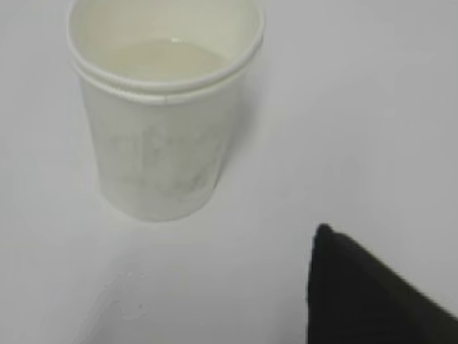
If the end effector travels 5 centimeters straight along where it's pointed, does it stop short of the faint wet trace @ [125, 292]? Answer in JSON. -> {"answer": true}
